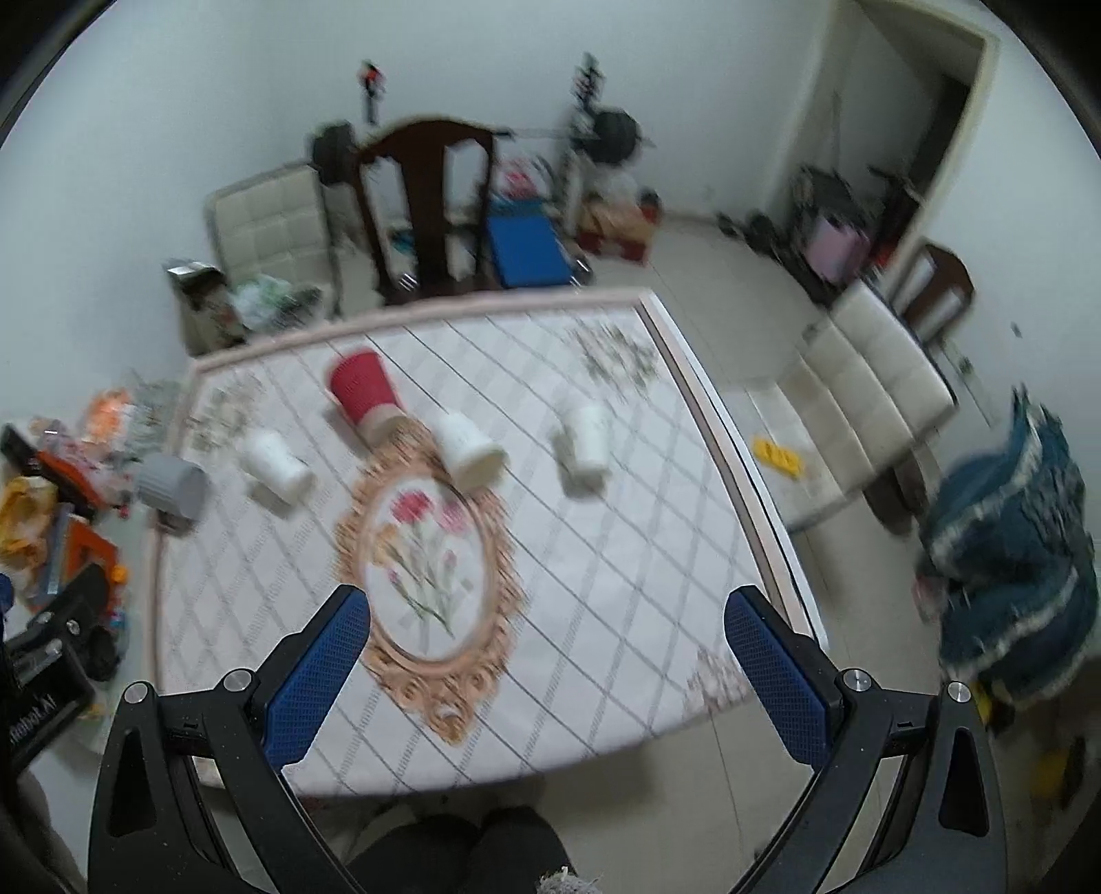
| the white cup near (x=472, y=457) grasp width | 6cm. |
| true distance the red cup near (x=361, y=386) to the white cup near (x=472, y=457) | 18cm. |
